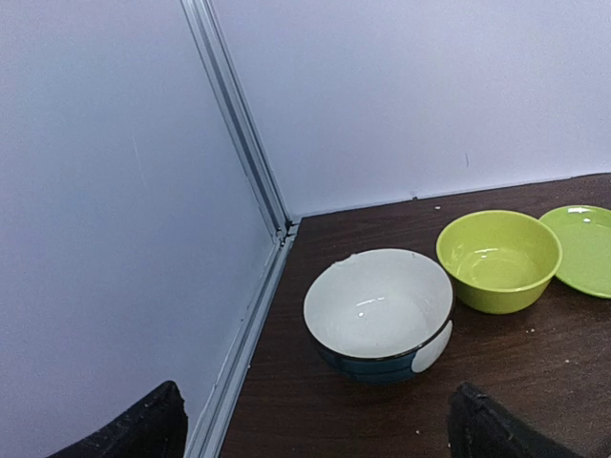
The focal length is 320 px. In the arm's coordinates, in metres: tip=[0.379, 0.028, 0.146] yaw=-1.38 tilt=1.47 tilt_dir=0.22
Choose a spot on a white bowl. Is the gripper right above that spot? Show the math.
White bowl: at (378, 309)
Spot straight below the gripper: below the picture
Error right in the picture ≈ 0.026 m
Error up in the picture ≈ 0.148 m
Picture right, in the arm's axes = (cos(yaw), sin(yaw)) = (cos(-1.38), sin(-1.38)) = (0.190, -0.982)
Picture up, in the arm's axes = (-sin(yaw), cos(yaw)) = (0.982, 0.190)
Move = error right × picture right + error up × picture up = 0.026 × (0.190, -0.982) + 0.148 × (0.982, 0.190) = (0.150, 0.003) m
Goal = tip + move = (0.379, 0.028) + (0.150, 0.003) = (0.529, 0.031) m
Length of the move = √(0.150² + 0.003²) = 0.150 m
Lined up (within 0.02 m)? 0.150 ≥ 0.02, so no
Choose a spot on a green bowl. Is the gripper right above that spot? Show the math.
Green bowl: at (501, 255)
Spot straight below the gripper: below the picture
Error right in the picture ≈ 0.160 m
Error up in the picture ≈ 0.183 m
Picture right, in the arm's axes = (cos(yaw), sin(yaw)) = (cos(-1.38), sin(-1.38)) = (0.190, -0.982)
Picture up, in the arm's axes = (-sin(yaw), cos(yaw)) = (0.982, 0.190)
Move = error right × picture right + error up × picture up = 0.160 × (0.190, -0.982) + 0.183 × (0.982, 0.190) = (0.210, -0.122) m
Goal = tip + move = (0.379, 0.028) + (0.210, -0.122) = (0.589, -0.094) m
Length of the move = √(0.210² + (-0.122)²) = 0.243 m
Lined up (within 0.02 m)? 0.243 ≥ 0.02, so no
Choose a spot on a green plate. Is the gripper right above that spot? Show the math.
Green plate: at (582, 226)
Spot straight below the gripper: below the picture
Error right in the picture ≈ 0.286 m
Error up in the picture ≈ 0.198 m
Picture right, in the arm's axes = (cos(yaw), sin(yaw)) = (cos(-1.38), sin(-1.38)) = (0.190, -0.982)
Picture up, in the arm's axes = (-sin(yaw), cos(yaw)) = (0.982, 0.190)
Move = error right × picture right + error up × picture up = 0.286 × (0.190, -0.982) + 0.198 × (0.982, 0.190) = (0.249, -0.243) m
Goal = tip + move = (0.379, 0.028) + (0.249, -0.243) = (0.628, -0.215) m
Length of the move = √(0.249² + (-0.243)²) = 0.348 m
Lined up (within 0.02 m)? 0.348 ≥ 0.02, so no
